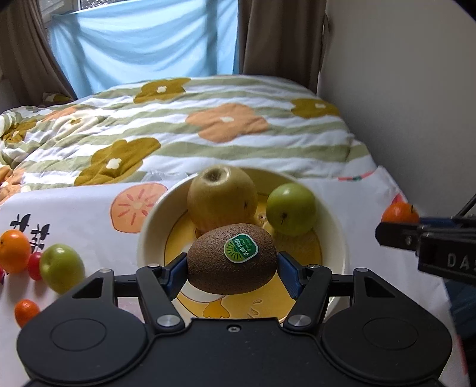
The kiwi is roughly 2.2 inches across.
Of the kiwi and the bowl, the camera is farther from the bowl.
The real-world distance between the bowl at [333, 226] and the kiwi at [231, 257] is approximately 5.4 inches.
